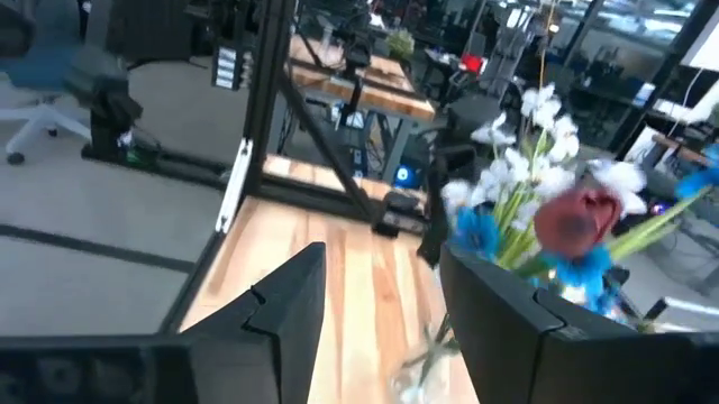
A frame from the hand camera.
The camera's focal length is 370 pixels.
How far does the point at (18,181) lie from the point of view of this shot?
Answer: Close to 1.66 m.
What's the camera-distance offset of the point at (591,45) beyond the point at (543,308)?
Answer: The point at (591,45) is farther by 4.10 m.
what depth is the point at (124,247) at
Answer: 1.51 m from the camera.
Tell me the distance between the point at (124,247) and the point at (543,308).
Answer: roughly 1.77 m
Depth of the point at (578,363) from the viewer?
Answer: 0.05 m from the camera.
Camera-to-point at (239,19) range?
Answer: Its depth is about 1.56 m.
